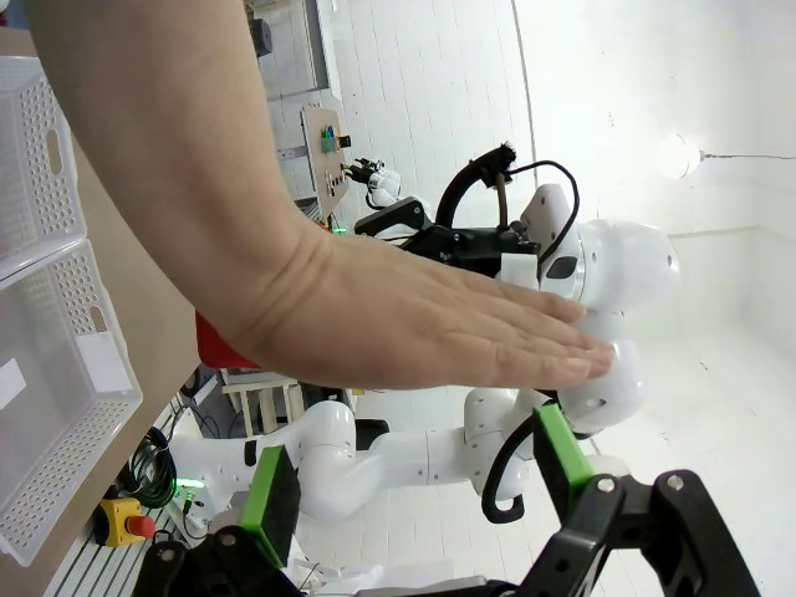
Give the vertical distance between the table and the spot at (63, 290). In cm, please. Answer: It's 1.7 centimeters up.
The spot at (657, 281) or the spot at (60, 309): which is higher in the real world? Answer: It's the spot at (657, 281).
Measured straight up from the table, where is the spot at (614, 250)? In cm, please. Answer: It's 60.8 centimeters up.
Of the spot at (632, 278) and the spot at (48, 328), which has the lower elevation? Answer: The spot at (48, 328) is lower.
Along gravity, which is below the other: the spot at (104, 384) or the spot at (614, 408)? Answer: It's the spot at (104, 384).
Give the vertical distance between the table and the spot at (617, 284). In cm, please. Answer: Its height is 61.0 centimeters.
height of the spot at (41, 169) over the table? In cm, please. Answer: It's 3.3 centimeters up.
